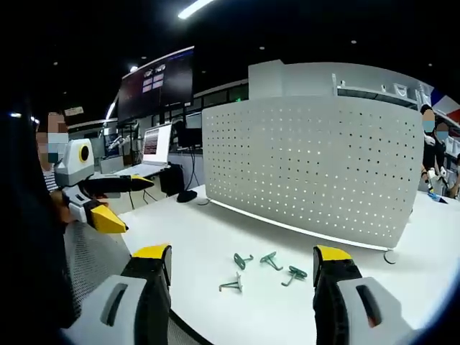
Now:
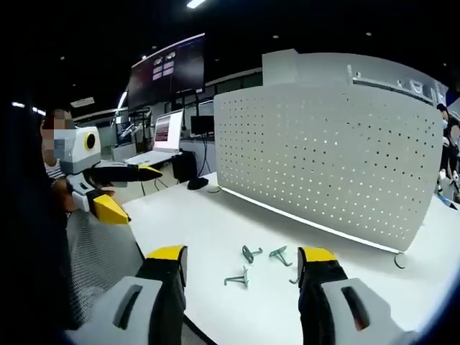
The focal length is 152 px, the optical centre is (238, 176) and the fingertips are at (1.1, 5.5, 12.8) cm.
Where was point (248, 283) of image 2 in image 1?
[242, 288]
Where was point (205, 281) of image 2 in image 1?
[201, 289]
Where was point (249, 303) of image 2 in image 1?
[244, 308]
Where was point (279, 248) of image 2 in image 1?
[269, 254]
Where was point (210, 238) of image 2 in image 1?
[201, 248]
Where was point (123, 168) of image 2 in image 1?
[117, 179]
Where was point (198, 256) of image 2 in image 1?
[189, 264]
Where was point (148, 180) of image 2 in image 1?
[141, 190]
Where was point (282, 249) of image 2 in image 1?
[272, 255]
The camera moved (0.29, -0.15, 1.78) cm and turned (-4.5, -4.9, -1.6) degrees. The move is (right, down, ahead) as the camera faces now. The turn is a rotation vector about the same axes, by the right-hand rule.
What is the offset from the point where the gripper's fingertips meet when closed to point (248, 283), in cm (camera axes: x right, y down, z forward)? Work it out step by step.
Match in image 1: (242, 288)
Lens distortion: too large to triangulate
Depth by eye ≈ 22.7 cm
Right of the camera ≈ 1.7 cm
Down from the camera ≈ 19.4 cm
From the fingertips = (right, down, depth) − fingertips = (1.7, 19.4, 22.7) − (1.1, 5.5, 12.8) = (0.6, 13.9, 9.9) cm
Between the fingers? no
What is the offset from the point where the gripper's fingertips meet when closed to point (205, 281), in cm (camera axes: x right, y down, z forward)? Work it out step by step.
Match in image 1: (201, 289)
Lens distortion: too large to triangulate
Depth by eye ≈ 22.8 cm
Right of the camera ≈ -6.1 cm
Down from the camera ≈ 19.5 cm
From the fingertips = (right, down, depth) − fingertips = (-6.1, 19.5, 22.8) − (1.1, 5.5, 12.8) = (-7.2, 14.0, 10.0) cm
Between the fingers? no
